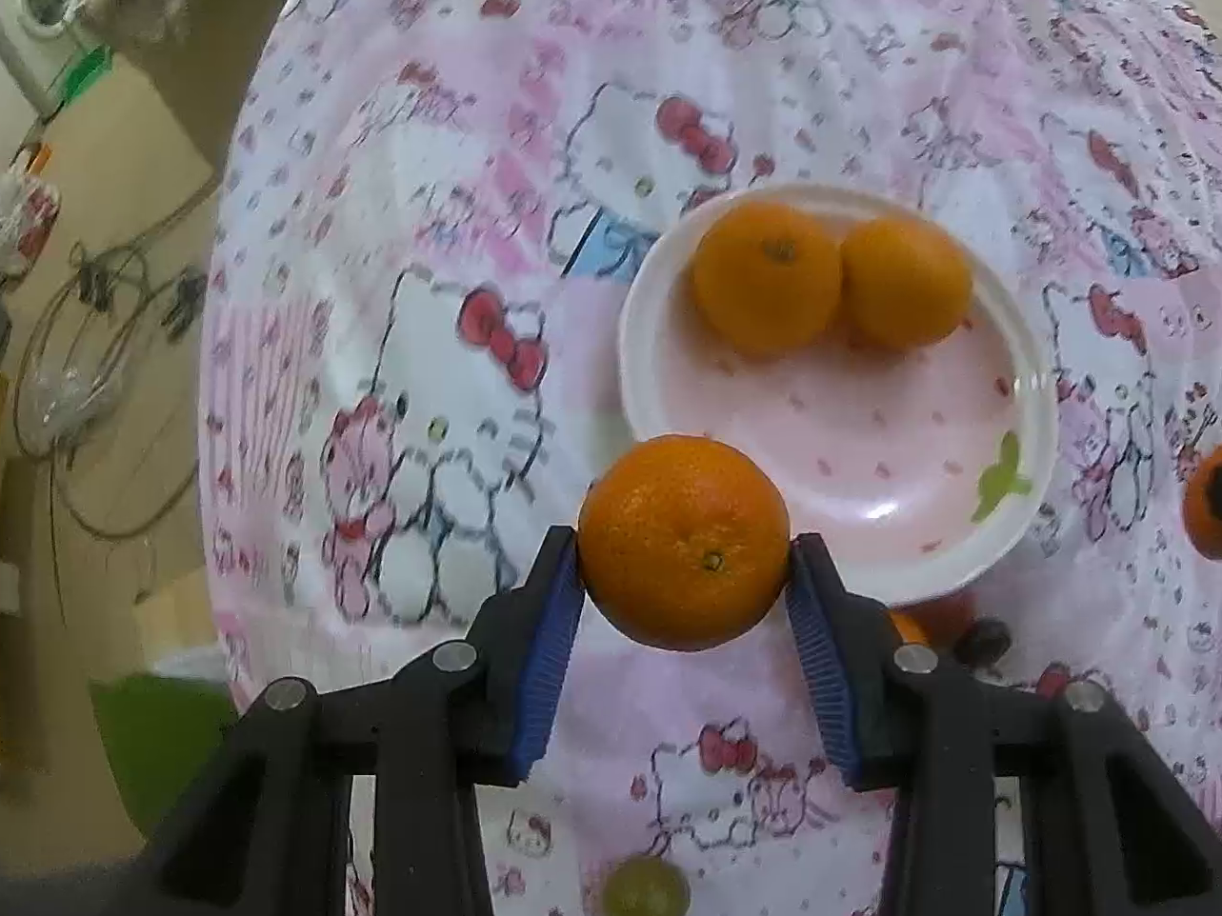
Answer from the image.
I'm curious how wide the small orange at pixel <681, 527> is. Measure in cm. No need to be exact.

4 cm

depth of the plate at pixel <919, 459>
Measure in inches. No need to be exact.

10 in

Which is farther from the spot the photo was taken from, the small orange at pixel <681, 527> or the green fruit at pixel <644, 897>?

the green fruit

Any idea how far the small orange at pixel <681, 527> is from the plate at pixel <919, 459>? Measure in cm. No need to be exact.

17 cm

